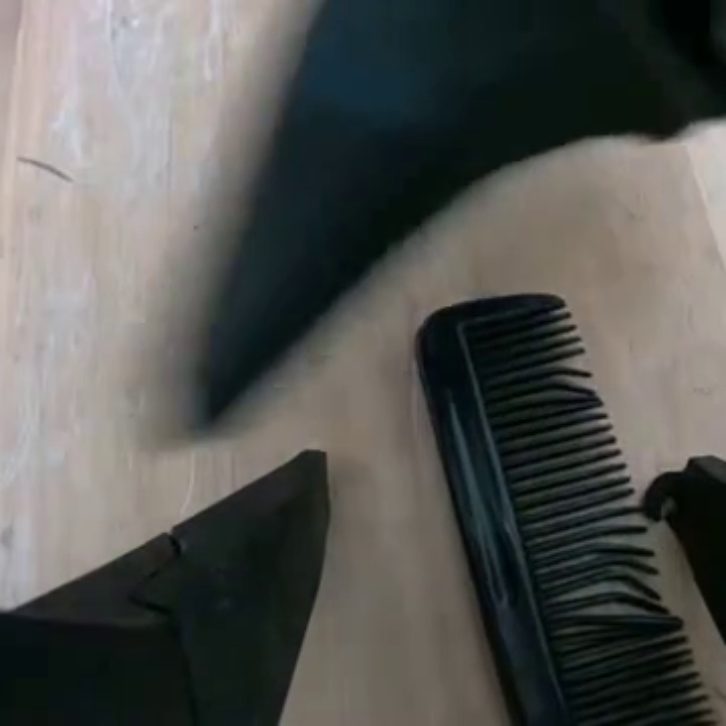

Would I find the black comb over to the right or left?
Right
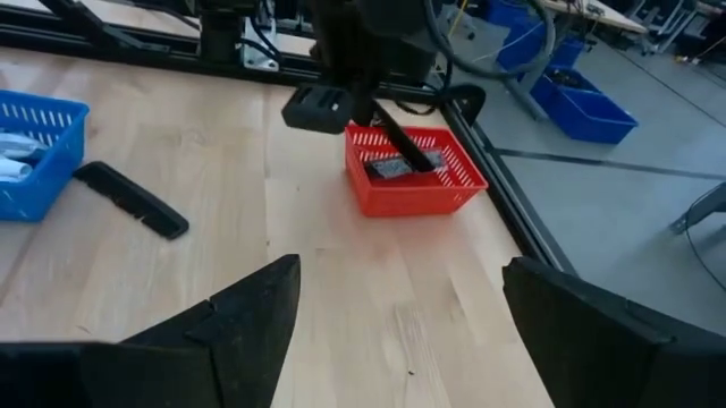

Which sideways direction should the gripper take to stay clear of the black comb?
Right
